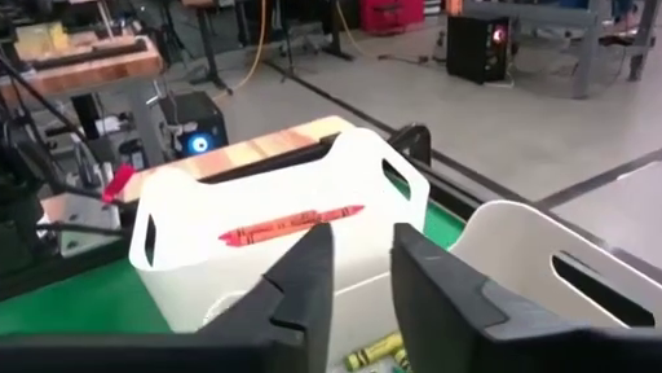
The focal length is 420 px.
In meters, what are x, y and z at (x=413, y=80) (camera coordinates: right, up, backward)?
(0.699, 0.899, -3.563)

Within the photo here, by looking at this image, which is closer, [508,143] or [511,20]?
[508,143]

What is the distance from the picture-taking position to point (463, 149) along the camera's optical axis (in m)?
2.376

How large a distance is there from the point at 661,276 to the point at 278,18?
12.247 ft

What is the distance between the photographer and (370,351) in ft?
0.854

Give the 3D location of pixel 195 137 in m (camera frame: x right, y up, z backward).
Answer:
(-0.574, 0.207, -1.781)

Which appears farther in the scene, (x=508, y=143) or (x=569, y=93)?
(x=569, y=93)

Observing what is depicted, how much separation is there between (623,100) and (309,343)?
3389 mm

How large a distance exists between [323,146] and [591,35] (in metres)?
2.846

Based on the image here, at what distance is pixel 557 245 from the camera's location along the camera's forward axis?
0.237 meters

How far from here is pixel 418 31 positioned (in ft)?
16.318

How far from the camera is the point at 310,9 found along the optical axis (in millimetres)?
4357

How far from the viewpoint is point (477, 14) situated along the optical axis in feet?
10.316

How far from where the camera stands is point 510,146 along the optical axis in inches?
92.47

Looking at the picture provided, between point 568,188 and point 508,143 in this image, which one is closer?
point 568,188

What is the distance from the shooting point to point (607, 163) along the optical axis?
2.092 m

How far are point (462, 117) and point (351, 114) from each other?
763mm

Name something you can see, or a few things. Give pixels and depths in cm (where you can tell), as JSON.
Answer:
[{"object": "red crayon", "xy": [290, 223]}, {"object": "white bin", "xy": [255, 250], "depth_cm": 25.4}]
